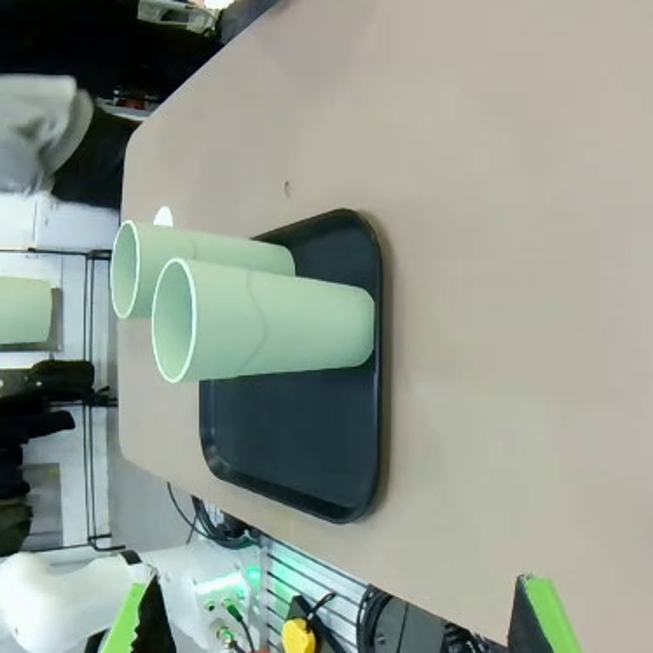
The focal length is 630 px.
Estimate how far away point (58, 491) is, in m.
4.135
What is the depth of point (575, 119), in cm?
33.0
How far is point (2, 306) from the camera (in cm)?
61.2
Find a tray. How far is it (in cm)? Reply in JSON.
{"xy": [292, 439], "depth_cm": 61.2}
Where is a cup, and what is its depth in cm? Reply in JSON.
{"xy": [226, 322], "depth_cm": 40.7}
